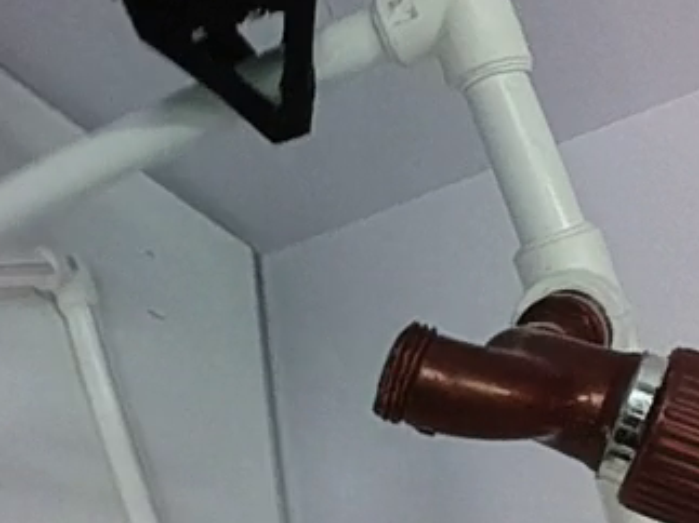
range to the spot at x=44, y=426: 19.8 inches
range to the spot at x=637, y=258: 28.8 inches
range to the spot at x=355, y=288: 34.3 inches
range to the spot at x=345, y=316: 34.0 inches
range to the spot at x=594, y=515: 25.9 inches
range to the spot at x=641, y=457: 5.5 inches
